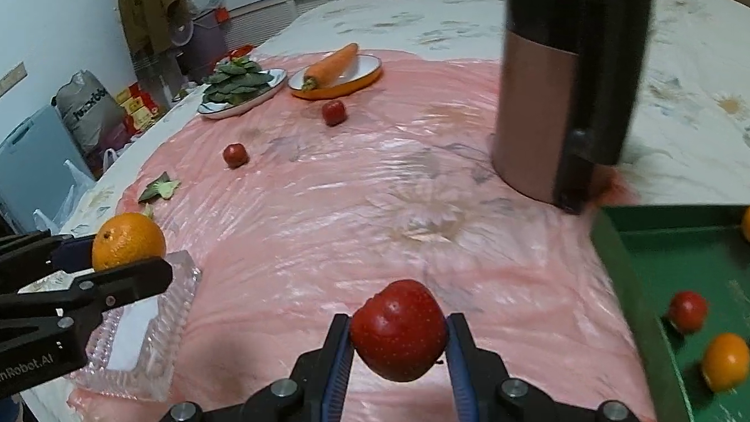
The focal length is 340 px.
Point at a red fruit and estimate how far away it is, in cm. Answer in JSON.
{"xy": [398, 331], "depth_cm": 9.8}
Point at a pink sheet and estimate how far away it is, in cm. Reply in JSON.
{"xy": [351, 216], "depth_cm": 31.0}
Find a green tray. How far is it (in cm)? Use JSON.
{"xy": [680, 227], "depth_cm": 25.4}
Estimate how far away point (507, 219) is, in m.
0.293
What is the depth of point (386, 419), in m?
0.177
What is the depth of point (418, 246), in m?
0.277
